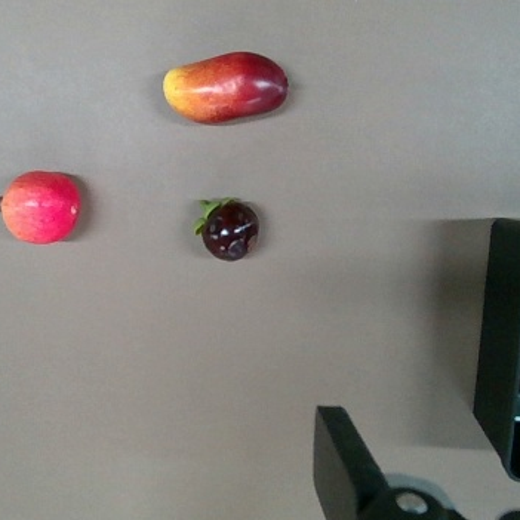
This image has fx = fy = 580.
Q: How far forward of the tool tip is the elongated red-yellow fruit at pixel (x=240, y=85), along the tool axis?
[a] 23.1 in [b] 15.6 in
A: [b]
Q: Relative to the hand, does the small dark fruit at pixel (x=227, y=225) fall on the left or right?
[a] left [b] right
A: [b]
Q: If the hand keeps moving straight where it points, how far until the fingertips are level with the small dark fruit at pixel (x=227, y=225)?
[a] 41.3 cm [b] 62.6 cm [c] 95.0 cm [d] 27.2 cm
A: [a]
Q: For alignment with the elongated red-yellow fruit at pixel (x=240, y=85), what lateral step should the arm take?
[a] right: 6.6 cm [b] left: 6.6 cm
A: [a]
